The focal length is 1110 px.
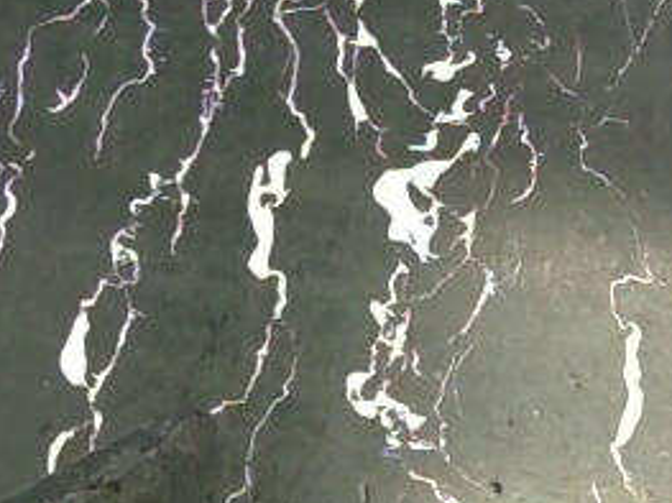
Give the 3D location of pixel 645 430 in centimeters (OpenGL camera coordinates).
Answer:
(11.4, -6.6, -39.3)

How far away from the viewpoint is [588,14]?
1.519ft

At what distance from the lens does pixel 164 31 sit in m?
0.460

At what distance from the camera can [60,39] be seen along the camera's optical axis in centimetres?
45.9

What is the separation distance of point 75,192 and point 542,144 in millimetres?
177

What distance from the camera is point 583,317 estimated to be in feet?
1.345

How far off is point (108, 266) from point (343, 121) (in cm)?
10.3

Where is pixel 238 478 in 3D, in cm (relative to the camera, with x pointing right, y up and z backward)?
(-3.1, -7.8, -39.0)

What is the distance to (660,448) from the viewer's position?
0.390 metres

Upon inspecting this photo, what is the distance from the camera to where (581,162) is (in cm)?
43.6

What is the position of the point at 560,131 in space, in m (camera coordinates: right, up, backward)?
(0.091, 0.048, -0.441)

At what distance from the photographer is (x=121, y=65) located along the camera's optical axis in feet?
1.489

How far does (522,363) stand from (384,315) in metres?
0.054

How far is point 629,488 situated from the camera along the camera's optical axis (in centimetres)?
38.4

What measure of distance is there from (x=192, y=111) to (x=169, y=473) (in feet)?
1.058

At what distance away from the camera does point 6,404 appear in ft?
1.321
